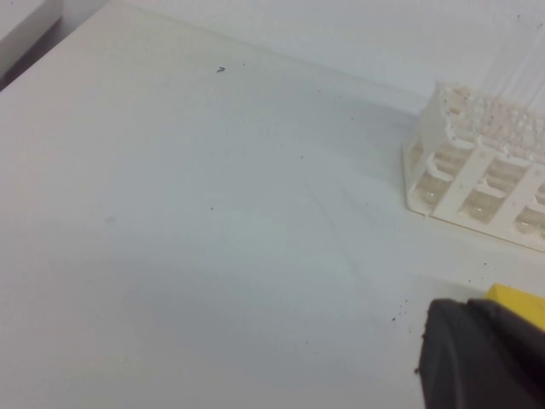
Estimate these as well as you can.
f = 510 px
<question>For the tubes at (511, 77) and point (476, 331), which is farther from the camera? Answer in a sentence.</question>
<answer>Of the tubes at (511, 77) and point (476, 331), the camera is farther from the tubes at (511, 77).</answer>
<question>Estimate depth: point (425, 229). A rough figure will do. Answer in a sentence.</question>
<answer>Looking through the camera, point (425, 229) is about 47 cm away.</answer>
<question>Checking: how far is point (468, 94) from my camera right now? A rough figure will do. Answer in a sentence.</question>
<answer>From the viewpoint of this photo, point (468, 94) is 53 cm away.</answer>
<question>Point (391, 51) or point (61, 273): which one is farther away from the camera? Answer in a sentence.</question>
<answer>Comparing how far point (391, 51) and point (61, 273) are from the camera, the farther is point (391, 51).</answer>
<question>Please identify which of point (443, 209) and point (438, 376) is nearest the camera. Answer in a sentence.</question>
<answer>Out of point (443, 209) and point (438, 376), closest to the camera is point (438, 376).</answer>
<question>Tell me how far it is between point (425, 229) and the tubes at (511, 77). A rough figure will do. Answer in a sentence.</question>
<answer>As the crow flies, point (425, 229) to the tubes at (511, 77) is 29 cm.</answer>
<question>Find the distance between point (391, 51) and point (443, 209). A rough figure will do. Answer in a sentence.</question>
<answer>The estimated distance from point (443, 209) to point (391, 51) is 28 cm.</answer>
